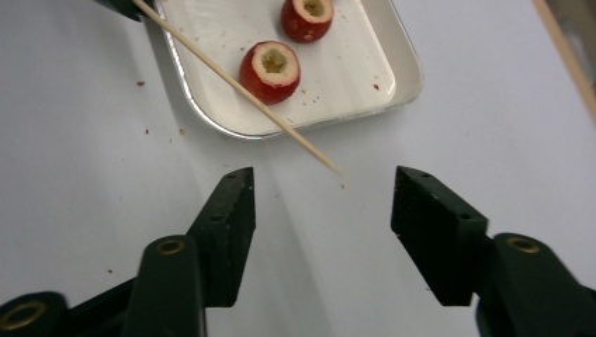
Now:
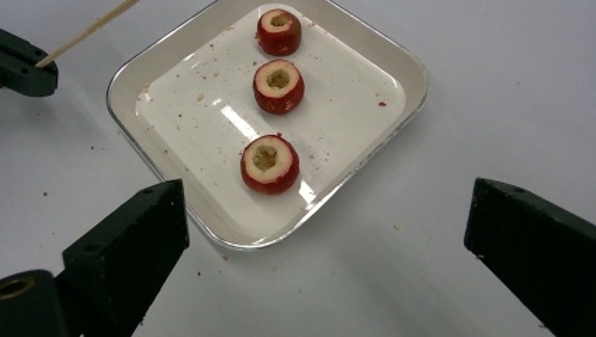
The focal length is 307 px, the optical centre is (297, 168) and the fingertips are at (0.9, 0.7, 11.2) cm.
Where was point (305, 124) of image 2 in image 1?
[311, 62]
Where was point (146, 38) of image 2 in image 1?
out of view
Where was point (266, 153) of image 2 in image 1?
[273, 61]
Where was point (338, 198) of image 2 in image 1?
[307, 138]
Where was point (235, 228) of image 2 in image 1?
[207, 107]
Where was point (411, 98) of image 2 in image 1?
[400, 95]
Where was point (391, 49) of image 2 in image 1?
[405, 49]
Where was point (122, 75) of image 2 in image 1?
out of view
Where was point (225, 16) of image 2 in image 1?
out of view
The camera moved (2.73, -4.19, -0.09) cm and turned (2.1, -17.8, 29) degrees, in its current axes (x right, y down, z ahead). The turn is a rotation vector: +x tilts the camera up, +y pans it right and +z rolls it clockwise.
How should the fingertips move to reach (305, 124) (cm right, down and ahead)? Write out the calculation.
Same point in image 1: (311, 62)
Lens distortion: small
With the camera's turn undone = (311, 62) rotated by (-2.1, 17.8, -29) degrees = (352, 53)
Shift in y = 53 − 124 = -71 px
Pixels from centre = 53 − 168 = -115 px
Depth = (focal length × move down − pixels from centre × move ahead) ÷ shift = (307 × (-4.19) − (-115) × (-0.09)) ÷ (-71) = (-1286.33 − 10.35) ÷ (-71) = -1296.68 ÷ (-71) = 18.3 cm
Right of the camera = (x − centre x) × depth ÷ focal length = (305 − 297) × 18.3 ÷ 307 = 0.5 cm
Down from the camera = (y − centre y) × depth ÷ focal length = (124 − 168) × 18.3 ÷ 307 = -2.6 cm
From the fingertips = (right, down, depth) − fingertips = (0.5, -2.6, 18.3) − (0.9, 0.7, 11.2) = (-0.4, -3.3, 7.1) cm
Between the fingers? no
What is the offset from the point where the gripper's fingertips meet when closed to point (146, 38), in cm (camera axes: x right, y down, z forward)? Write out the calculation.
Same point in image 1: out of view, so can't triangulate
Estimated depth ≈ 22.5 cm
Right of the camera ≈ -11.2 cm
Down from the camera ≈ -9.6 cm
From the fingertips = (right, down, depth) − fingertips = (-11.2, -9.6, 22.5) − (0.9, 0.7, 11.2) = (-12.1, -10.3, 11.3) cm
Between the fingers? no
